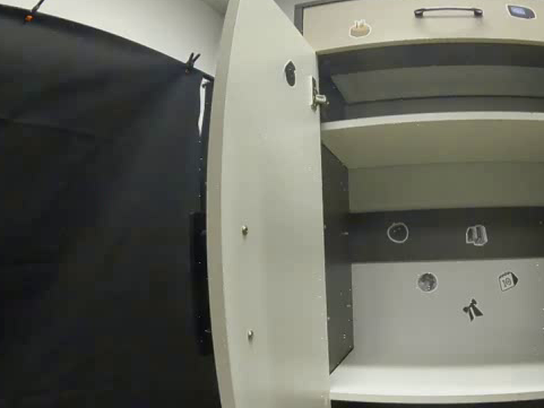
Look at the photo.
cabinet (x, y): (x=466, y=380)
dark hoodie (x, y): Dark hoodie not found.
